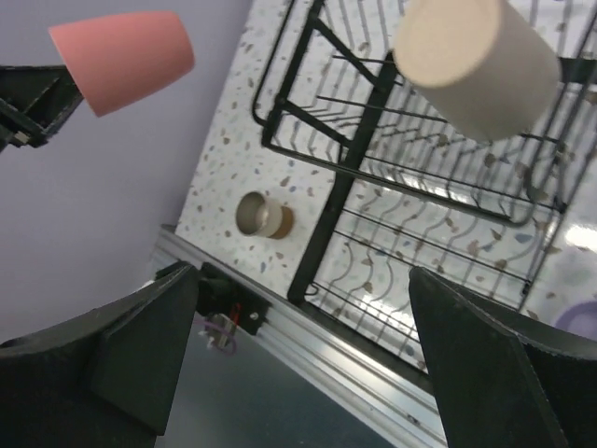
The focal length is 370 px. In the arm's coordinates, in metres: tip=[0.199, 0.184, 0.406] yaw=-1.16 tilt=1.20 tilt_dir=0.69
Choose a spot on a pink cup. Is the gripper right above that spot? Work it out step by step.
Pink cup: at (121, 58)
Spot straight below the gripper: (483, 301)
Error right in the picture ≈ -0.204 m
Error up in the picture ≈ 0.201 m
Picture right, in the arm's axes = (cos(yaw), sin(yaw)) = (cos(-1.16), sin(-1.16)) = (0.399, -0.917)
Picture up, in the arm's axes = (-sin(yaw), cos(yaw)) = (0.917, 0.399)
Move = error right × picture right + error up × picture up = -0.204 × (0.399, -0.917) + 0.201 × (0.917, 0.399) = (0.103, 0.267) m
Goal = tip + move = (0.199, 0.184) + (0.103, 0.267) = (0.302, 0.451) m
Distance to move = √(0.103² + 0.267²) = 0.286 m
Lined up (within 0.02 m)? 0.286 ≥ 0.02, so no
